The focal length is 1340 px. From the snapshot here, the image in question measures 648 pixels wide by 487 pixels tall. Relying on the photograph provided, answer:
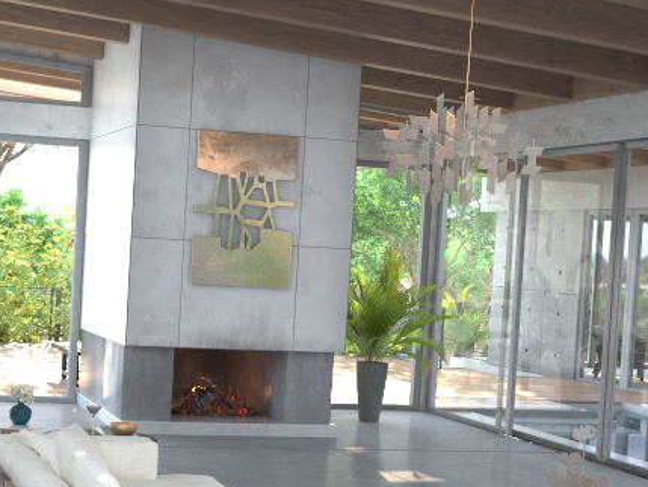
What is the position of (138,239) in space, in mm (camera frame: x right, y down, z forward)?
(-1605, -35, 11505)

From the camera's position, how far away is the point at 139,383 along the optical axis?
1166 cm

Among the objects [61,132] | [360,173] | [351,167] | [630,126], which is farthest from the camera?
[360,173]

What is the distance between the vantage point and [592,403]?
39.3 feet

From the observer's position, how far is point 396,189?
579 inches

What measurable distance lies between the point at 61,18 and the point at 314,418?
4246 millimetres

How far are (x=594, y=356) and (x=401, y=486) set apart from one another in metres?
2.92

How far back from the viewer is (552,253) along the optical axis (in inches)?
502

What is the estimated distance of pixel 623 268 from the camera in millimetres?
11686

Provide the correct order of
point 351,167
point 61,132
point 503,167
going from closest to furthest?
1. point 503,167
2. point 351,167
3. point 61,132

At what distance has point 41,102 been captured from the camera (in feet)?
43.5

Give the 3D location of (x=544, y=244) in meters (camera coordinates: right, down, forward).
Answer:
(2.05, 0.01, 12.89)

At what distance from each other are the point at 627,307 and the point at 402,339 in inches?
110

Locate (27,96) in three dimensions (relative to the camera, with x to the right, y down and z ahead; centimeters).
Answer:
(-296, -148, 1326)

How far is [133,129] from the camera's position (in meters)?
11.6

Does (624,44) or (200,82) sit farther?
(200,82)

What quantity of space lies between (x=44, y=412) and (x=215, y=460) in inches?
112

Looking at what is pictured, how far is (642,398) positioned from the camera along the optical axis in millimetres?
11302

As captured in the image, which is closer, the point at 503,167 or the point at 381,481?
the point at 503,167

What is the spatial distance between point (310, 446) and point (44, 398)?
3.27 m

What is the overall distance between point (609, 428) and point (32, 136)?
20.2 feet

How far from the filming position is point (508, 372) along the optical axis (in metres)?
13.2

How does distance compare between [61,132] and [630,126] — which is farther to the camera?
[61,132]
